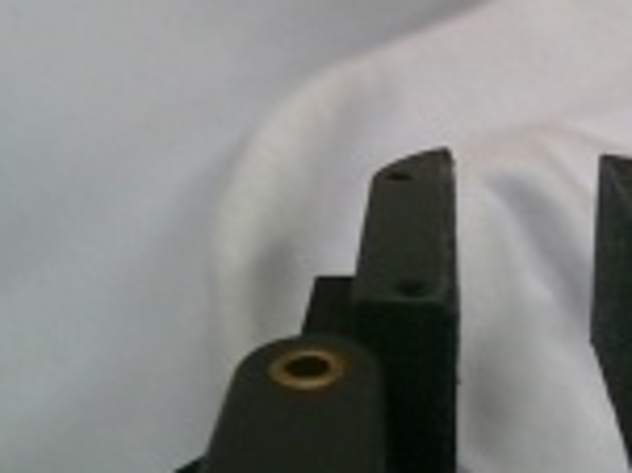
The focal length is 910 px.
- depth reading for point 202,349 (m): 0.145
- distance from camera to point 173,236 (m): 0.160
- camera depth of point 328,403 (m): 0.069
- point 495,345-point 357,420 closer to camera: point 357,420
